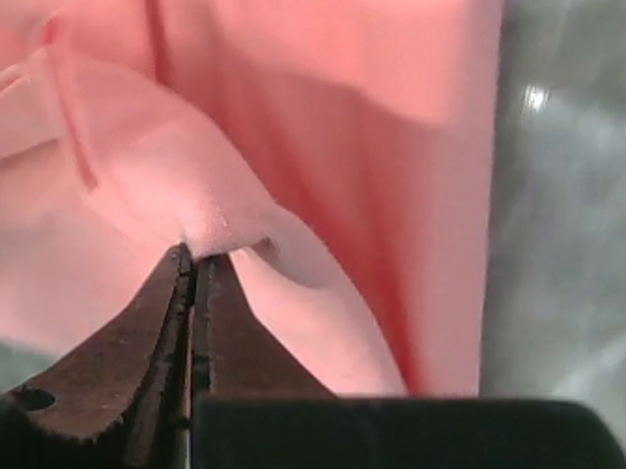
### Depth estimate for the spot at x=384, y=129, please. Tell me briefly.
20.2 cm or so.

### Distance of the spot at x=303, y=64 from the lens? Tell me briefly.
It's 20.8 cm away.

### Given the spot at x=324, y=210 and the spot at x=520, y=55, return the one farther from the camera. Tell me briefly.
The spot at x=324, y=210 is the more distant one.

